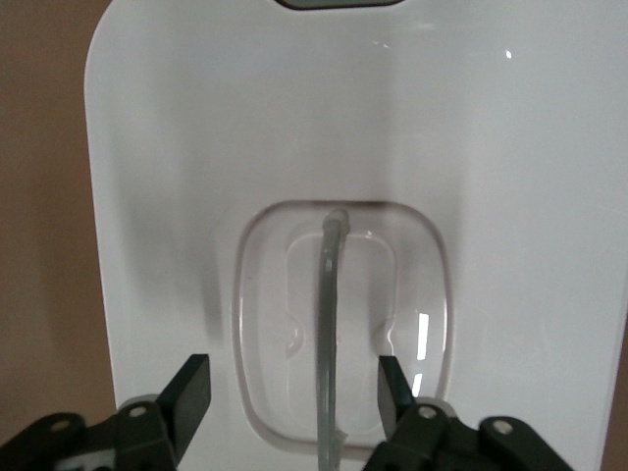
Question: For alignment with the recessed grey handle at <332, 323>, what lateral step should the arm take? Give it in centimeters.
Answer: 1.8 cm to the right

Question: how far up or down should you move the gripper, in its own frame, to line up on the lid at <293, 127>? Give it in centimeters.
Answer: 11.2 cm up

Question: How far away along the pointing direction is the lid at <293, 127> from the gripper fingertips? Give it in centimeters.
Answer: 1.8 cm

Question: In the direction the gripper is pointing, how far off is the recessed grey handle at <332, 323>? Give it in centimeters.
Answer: 2.5 cm

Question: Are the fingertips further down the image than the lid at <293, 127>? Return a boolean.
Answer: true

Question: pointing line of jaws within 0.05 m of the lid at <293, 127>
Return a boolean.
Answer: false

